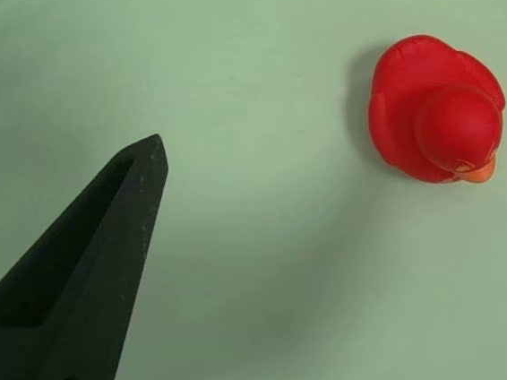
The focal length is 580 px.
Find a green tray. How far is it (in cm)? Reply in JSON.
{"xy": [394, 325], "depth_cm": 20.9}
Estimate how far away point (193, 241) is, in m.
0.213
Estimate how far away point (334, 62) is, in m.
0.217
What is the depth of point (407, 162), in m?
0.195
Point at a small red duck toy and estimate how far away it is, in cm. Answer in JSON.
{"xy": [438, 97], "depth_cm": 17.7}
